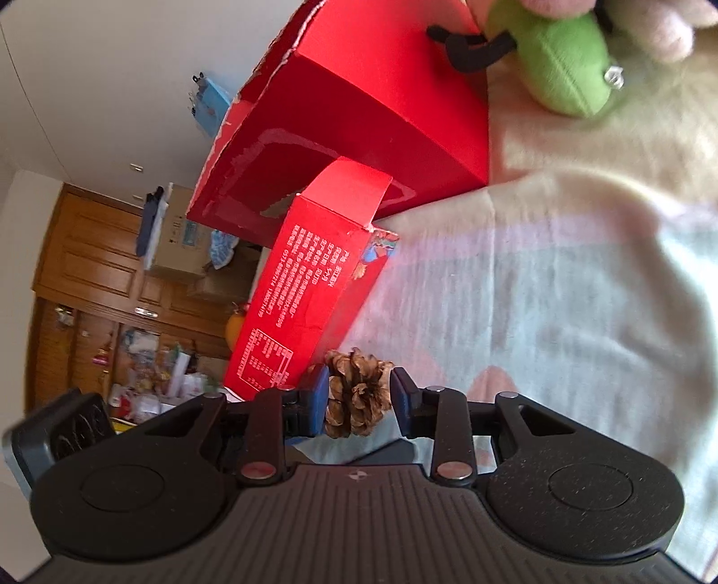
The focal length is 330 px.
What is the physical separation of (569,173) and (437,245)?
9.4 centimetres

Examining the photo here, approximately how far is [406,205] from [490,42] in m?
0.128

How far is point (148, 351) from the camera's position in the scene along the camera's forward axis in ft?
7.681

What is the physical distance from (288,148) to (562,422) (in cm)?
18.9

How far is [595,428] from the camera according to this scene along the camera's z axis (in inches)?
3.97

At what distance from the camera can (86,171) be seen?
146.2cm

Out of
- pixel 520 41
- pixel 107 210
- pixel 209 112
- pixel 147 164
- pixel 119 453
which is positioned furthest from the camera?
pixel 107 210

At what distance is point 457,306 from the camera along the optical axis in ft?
0.590

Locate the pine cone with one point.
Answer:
(357,395)

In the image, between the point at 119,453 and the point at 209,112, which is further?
the point at 209,112

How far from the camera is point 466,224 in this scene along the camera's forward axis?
18.9cm

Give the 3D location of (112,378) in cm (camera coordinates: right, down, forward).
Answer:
(-208.5, 73.5, 218.5)

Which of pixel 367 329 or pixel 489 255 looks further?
pixel 367 329

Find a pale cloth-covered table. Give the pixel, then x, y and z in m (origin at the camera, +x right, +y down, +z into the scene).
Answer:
(561, 292), at (0.091, 0.001, 0.131)

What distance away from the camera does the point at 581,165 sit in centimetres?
13.2

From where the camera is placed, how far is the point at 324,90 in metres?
0.134

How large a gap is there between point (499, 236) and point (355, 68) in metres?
0.113

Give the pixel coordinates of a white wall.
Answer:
(112, 90)

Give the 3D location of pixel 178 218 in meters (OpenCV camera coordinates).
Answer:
(-0.773, -0.309, 1.255)

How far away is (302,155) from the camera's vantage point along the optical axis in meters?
0.189
